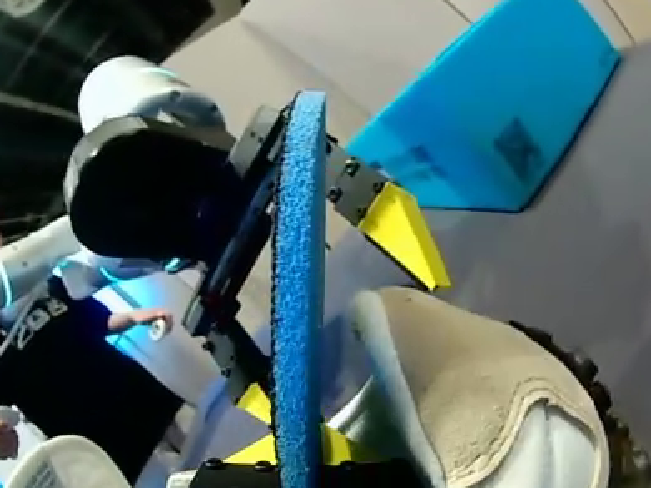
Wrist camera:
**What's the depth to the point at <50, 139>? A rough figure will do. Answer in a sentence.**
Measured from the camera, the point at <50, 139> is 412 cm away.

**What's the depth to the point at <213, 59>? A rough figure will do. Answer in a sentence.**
Measured from the camera, the point at <213, 59> is 157 cm away.

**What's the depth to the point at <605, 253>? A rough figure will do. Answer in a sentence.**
Measured from the camera, the point at <605, 253> is 16 cm away.

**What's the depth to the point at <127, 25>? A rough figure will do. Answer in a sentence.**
Measured from the camera, the point at <127, 25> is 371 cm away.

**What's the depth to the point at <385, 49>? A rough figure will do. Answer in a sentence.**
Measured from the camera, the point at <385, 49> is 164 cm away.

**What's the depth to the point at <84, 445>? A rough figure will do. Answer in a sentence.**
Measured from the camera, the point at <84, 445> is 9 cm away.

